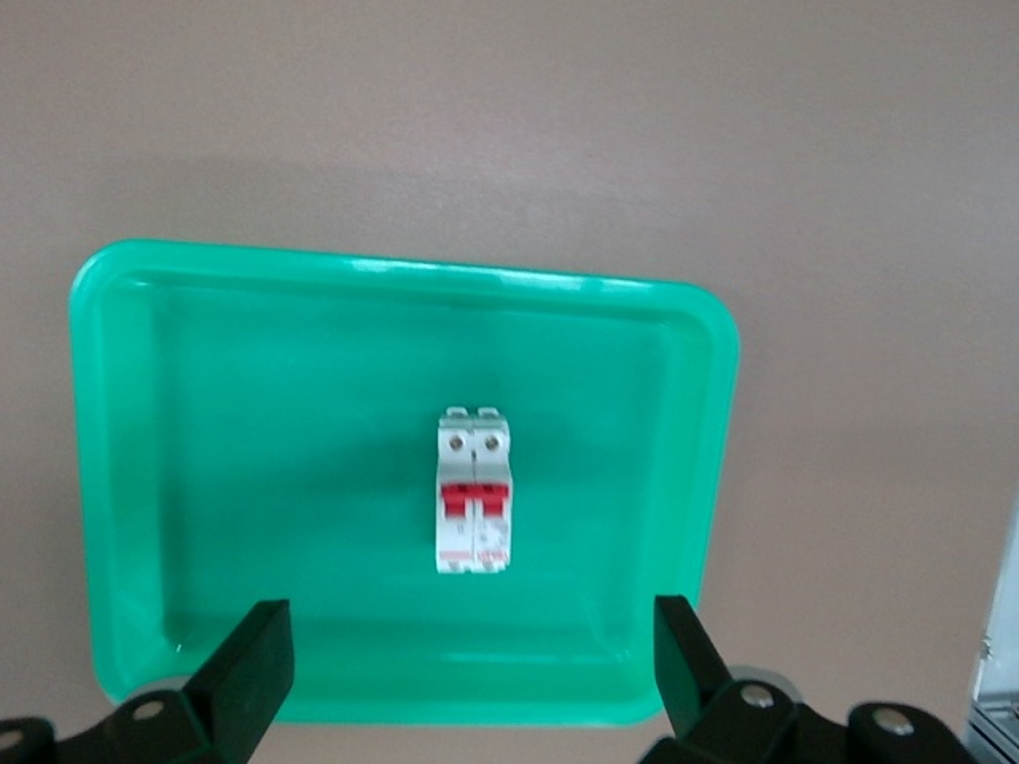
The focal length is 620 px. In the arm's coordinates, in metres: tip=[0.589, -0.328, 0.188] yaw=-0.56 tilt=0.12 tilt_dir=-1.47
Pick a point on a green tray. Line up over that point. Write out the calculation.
Green tray: pixel (263, 390)
Going straight down, the gripper lands at: (467, 446)
Error right in the picture ≈ -0.109 m
Error up in the picture ≈ 0.021 m
Picture right, in the arm's axes = (cos(yaw), sin(yaw)) = (cos(-0.56), sin(-0.56)) = (0.847, -0.531)
Picture up, in the arm's axes = (-sin(yaw), cos(yaw)) = (0.531, 0.847)
Move = error right × picture right + error up × picture up = -0.109 × (0.847, -0.531) + 0.021 × (0.531, 0.847) = (-0.081, 0.076) m
New position = tip + move = (0.589, -0.328) + (-0.081, 0.076) = (0.508, -0.252) m
Distance to move = √((-0.081)² + 0.076²) = 0.111 m
Lined up before moving (within 0.02 m)? 0.111 ≥ 0.02, so no
